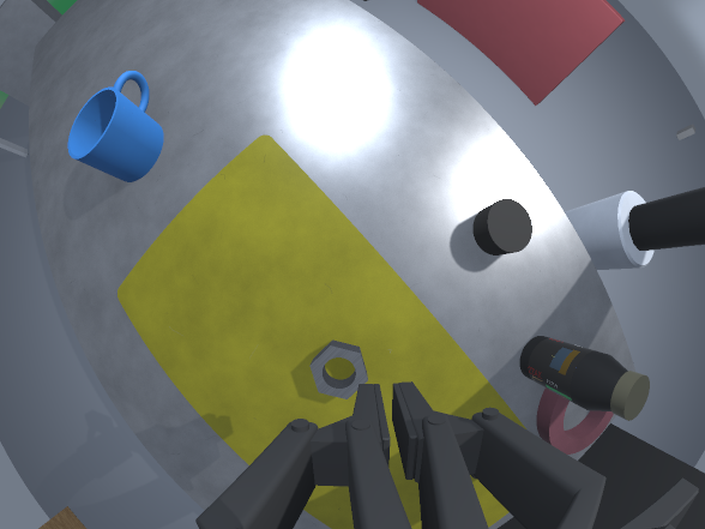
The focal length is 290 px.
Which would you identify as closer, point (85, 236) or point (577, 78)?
point (85, 236)

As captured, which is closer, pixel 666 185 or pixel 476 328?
pixel 476 328

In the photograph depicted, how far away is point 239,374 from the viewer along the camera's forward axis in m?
0.22

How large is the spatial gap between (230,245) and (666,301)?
227.2 centimetres

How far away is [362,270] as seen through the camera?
224mm

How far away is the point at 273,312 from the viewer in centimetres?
22.2

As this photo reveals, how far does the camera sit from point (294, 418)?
0.713ft

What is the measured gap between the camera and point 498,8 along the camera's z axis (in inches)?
31.24

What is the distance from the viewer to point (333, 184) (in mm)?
229

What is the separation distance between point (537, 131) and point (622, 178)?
2.202ft

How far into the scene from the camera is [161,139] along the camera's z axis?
228mm

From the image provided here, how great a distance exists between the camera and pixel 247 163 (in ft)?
0.75

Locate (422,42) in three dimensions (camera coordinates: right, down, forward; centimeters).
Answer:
(34.5, -110.1, 109.3)

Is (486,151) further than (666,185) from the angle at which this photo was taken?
No

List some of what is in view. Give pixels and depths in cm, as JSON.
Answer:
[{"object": "mug", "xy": [124, 134], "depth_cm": 17.5}, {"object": "bottle", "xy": [585, 377], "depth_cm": 13.5}, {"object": "nut", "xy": [338, 384], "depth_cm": 20.8}, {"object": "cylinder", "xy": [502, 228], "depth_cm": 19.9}]

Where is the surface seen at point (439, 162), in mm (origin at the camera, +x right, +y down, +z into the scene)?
(75, -89, 231)

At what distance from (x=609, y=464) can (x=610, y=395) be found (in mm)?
439

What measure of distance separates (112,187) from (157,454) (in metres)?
0.30
